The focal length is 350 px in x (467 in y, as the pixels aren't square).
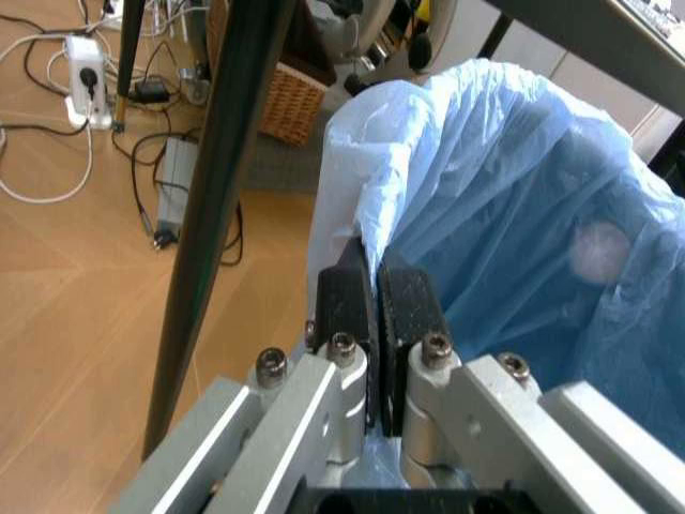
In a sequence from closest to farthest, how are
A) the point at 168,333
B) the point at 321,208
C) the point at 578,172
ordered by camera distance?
the point at 321,208, the point at 578,172, the point at 168,333

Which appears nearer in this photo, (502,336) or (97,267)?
(502,336)

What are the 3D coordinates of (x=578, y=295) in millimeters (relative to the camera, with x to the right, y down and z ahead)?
(155, 18, 225)

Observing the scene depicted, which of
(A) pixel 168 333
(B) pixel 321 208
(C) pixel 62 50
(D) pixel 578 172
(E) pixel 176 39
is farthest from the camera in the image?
(E) pixel 176 39

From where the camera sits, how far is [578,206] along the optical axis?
205mm

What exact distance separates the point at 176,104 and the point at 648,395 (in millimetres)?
1284

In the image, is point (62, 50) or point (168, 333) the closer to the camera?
point (168, 333)

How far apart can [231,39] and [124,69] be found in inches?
32.22

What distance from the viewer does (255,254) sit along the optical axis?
995mm

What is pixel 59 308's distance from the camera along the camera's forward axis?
700 millimetres

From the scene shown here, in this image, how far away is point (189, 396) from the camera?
0.722 metres

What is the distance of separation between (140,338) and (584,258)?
0.796m

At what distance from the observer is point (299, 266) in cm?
104.3

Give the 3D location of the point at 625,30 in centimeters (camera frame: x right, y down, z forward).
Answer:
(28.7, -17.2, 35.0)

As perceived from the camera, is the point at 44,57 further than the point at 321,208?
Yes

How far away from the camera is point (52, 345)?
66.5 centimetres

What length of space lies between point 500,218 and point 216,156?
0.788 ft

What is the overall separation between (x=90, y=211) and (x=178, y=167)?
22.6 centimetres

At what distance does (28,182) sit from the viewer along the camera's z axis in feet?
2.625

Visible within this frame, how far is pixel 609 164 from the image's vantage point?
0.190 metres

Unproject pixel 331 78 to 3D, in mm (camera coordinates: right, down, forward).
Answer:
(-29, -408, 1053)

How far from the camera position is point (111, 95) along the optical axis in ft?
3.306

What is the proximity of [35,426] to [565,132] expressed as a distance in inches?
32.06
